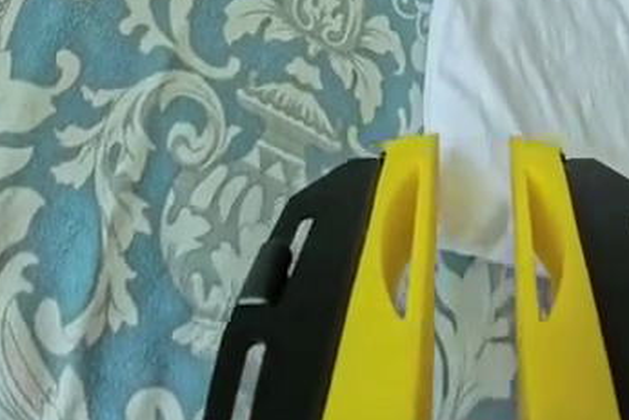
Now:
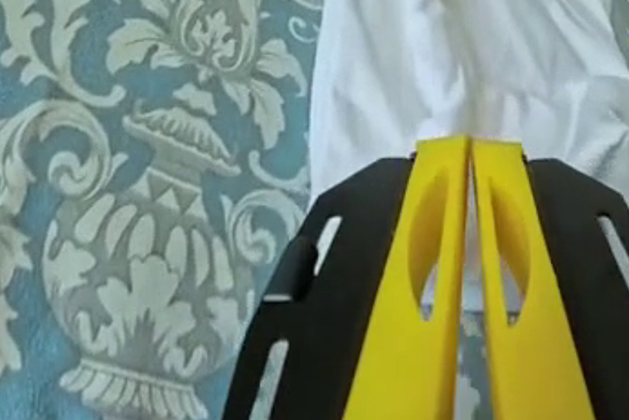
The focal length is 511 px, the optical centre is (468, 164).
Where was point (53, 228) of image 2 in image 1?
[171, 195]
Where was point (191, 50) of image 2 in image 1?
[302, 23]
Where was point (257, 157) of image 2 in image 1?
[355, 132]
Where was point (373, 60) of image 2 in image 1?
[469, 45]
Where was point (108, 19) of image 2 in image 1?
out of view
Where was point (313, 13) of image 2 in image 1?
out of view
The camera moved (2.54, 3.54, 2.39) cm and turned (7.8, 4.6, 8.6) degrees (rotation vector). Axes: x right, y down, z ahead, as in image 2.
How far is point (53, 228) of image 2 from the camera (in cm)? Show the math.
Match in image 1: (171, 195)
Lens distortion: too large to triangulate
Depth ~ 16.5 cm
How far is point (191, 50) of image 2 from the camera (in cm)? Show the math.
Match in image 1: (302, 23)
Lens distortion: too large to triangulate
Depth ~ 24.5 cm
